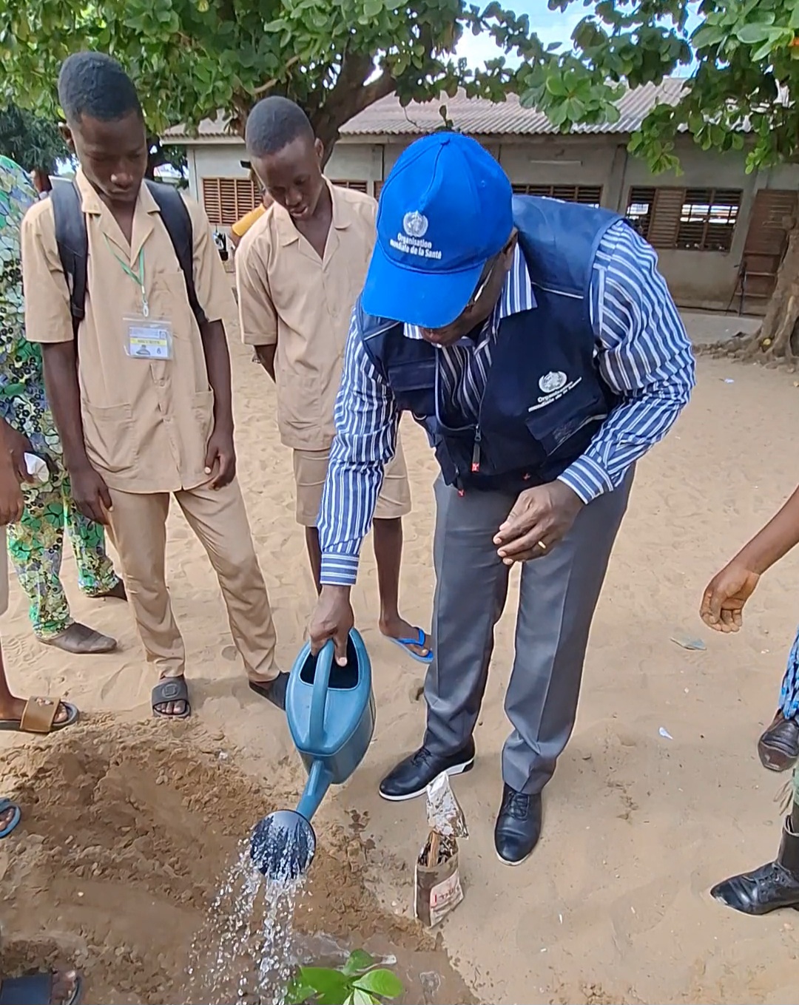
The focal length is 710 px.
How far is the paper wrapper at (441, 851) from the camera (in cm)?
168.6
